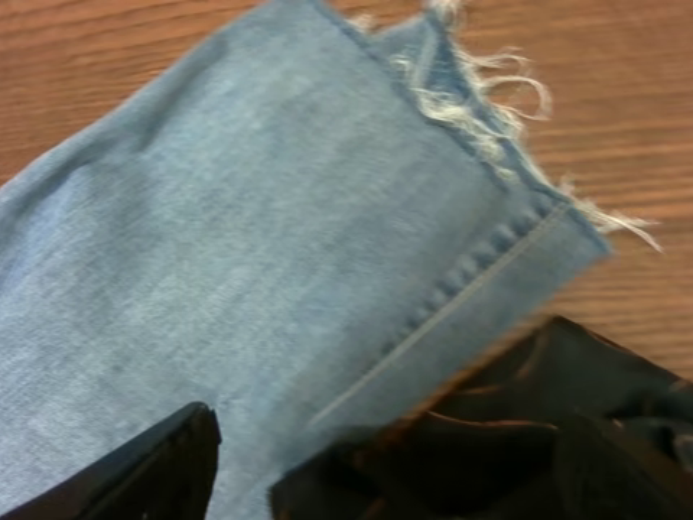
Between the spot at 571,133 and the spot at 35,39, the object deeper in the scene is the spot at 35,39.
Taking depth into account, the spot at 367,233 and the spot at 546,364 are 3.4 in apart.
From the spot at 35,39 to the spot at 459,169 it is 8.0 in.
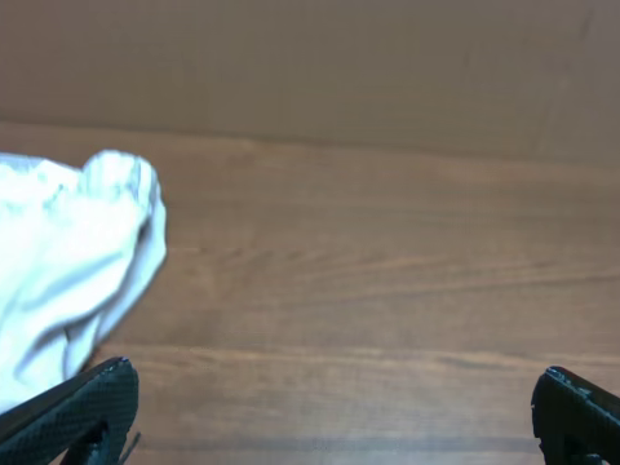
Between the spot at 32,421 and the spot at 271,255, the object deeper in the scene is the spot at 271,255.
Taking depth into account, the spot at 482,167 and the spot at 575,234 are 6.8 in apart.
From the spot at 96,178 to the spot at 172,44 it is 10.2 in.
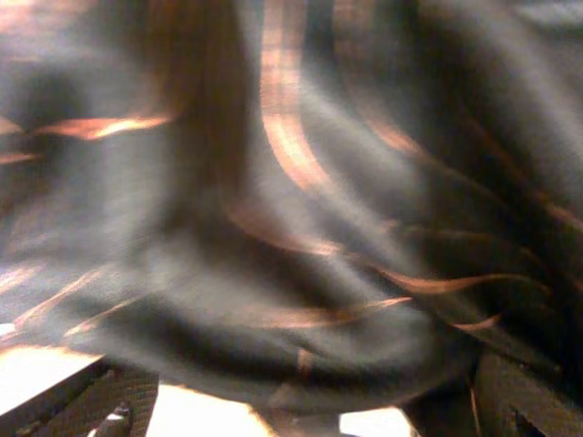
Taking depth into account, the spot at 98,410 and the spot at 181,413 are 3.1 in apart.
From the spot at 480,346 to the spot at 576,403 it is 1.2 in.
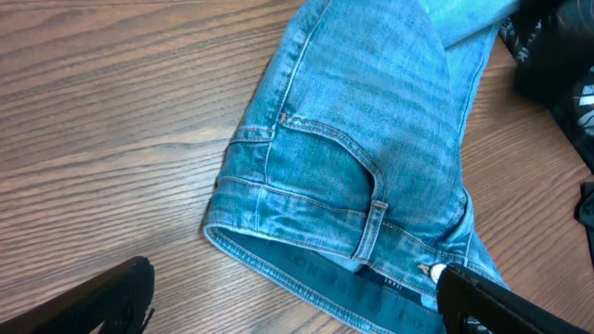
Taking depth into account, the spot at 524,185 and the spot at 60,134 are 18.9 in apart.
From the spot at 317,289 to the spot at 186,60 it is 8.8 in.
